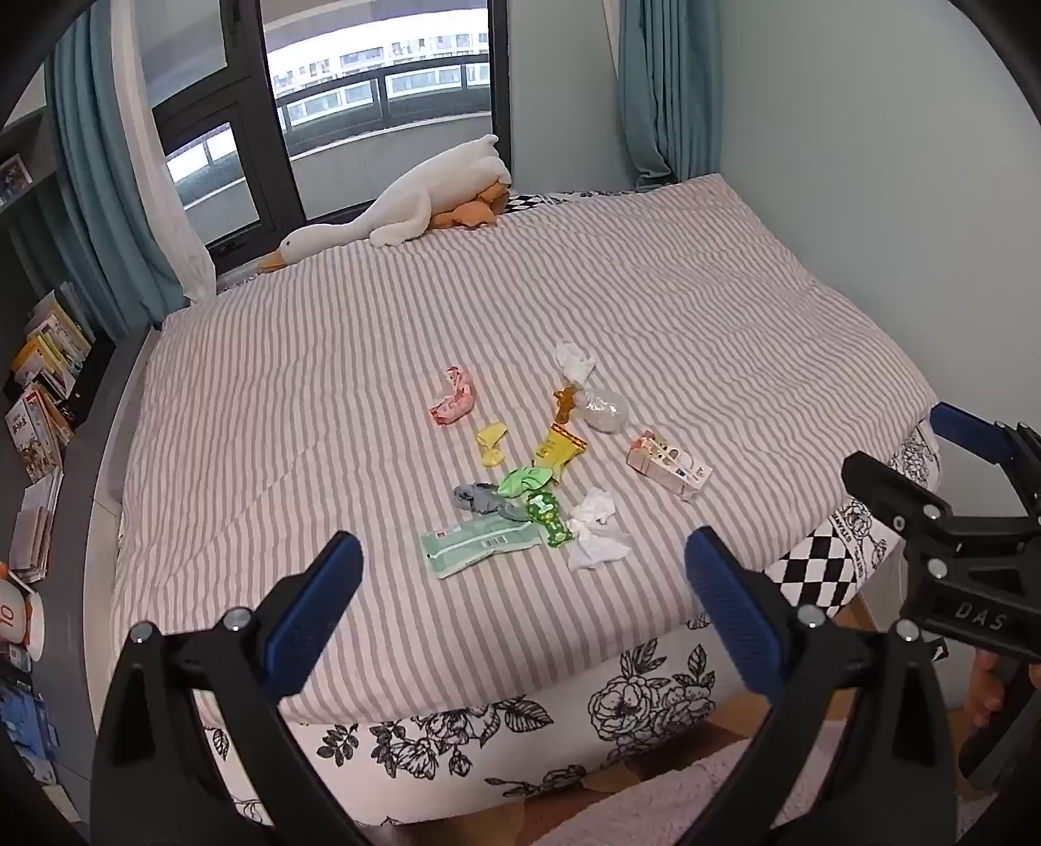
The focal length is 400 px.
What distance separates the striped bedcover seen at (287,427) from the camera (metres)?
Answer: The camera is 0.64m from the striped bedcover seen at (287,427).
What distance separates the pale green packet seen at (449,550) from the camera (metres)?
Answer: The camera is 0.50m from the pale green packet seen at (449,550).
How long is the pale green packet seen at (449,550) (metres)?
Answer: Looks like 0.15m.
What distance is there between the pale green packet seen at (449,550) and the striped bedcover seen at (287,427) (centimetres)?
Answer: Somewhere around 40cm.
